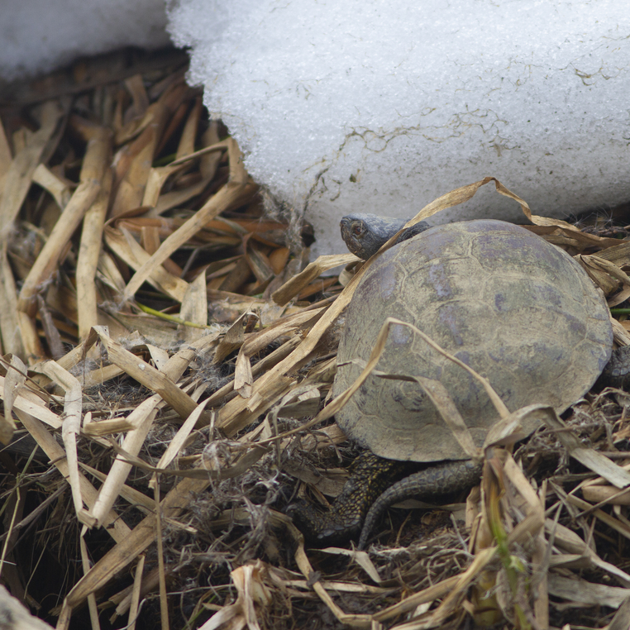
Q: Say how far the mottled gray shell located at x=475, y=326 is from the spot at x=625, y=97.
A: around 8 inches
Q: Say how far the spot at x=421, y=179 is from the spot at x=322, y=51.
A: around 5 inches
Q: the depth at the mottled gray shell located at x=475, y=326?
A: around 14 inches
Q: Need depth of the spot at x=372, y=498 from the camera.
A: around 14 inches
Q: 30 inches — is the spot at x=421, y=179 closer than that to the camera?
A: yes
Q: Need depth of the spot at x=625, y=97 from the camera.
A: around 18 inches
Q: Work out how far the spot at x=322, y=51 is from the camera's viewpoint.
A: around 21 inches
